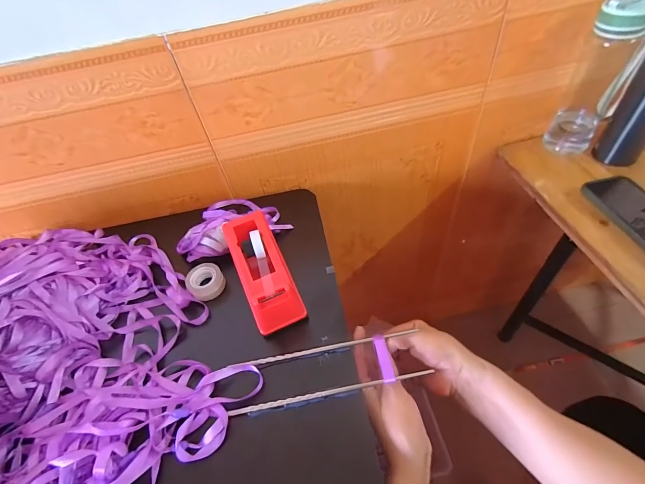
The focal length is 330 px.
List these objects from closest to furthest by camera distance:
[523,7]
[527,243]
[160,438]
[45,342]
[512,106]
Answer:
[160,438], [45,342], [523,7], [512,106], [527,243]

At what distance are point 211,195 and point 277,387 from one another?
0.363 meters

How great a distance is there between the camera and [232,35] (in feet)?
1.361

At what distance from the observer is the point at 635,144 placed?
0.521 m

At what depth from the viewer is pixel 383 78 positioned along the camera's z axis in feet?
1.595

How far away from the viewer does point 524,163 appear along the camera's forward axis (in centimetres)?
58.0

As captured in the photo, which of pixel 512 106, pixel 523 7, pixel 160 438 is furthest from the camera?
pixel 512 106

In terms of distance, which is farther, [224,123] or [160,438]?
[224,123]

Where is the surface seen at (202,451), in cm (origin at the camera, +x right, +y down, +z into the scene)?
(-11.9, 20.7, 32.2)

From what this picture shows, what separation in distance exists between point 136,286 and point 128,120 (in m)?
0.233

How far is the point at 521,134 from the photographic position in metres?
0.622

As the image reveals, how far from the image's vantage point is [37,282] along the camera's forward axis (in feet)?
1.330

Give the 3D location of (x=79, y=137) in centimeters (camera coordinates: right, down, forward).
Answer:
(-35.1, -15.1, 47.1)

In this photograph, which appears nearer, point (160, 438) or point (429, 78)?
point (160, 438)

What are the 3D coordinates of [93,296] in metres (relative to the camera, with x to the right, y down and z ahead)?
(-0.310, 0.074, 0.441)

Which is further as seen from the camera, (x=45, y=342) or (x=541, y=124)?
(x=541, y=124)

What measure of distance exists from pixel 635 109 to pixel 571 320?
950mm

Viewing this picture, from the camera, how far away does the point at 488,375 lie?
1.152 feet

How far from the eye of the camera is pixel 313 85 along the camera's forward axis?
47.6 centimetres

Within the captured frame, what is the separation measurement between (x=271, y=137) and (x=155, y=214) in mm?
257

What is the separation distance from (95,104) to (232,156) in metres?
0.191

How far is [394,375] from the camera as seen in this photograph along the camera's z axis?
34.6 centimetres

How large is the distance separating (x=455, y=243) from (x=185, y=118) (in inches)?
27.35
